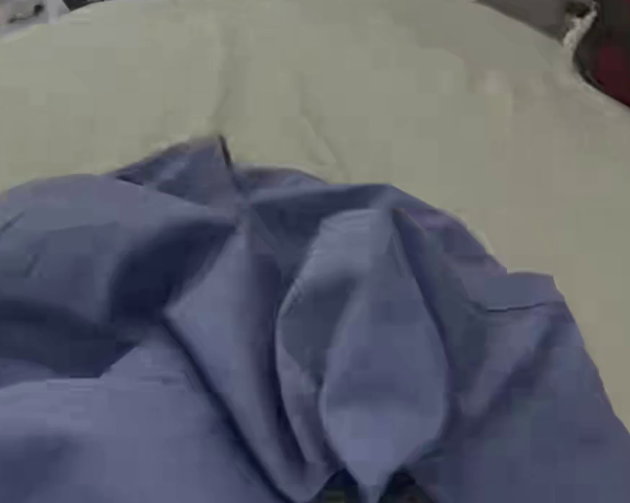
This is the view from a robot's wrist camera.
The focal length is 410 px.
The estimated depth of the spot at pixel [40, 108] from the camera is 309 millimeters.
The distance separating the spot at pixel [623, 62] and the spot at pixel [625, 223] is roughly 309 millimeters.
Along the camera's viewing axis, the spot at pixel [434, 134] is 282 millimeters out.
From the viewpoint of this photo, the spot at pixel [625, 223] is 234 millimeters away.
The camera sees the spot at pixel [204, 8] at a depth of 509 millimeters.
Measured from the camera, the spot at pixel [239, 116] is 283 millimeters away.
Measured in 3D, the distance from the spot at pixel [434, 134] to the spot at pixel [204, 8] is 422 millimeters.
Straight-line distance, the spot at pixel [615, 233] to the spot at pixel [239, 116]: 272 millimeters.
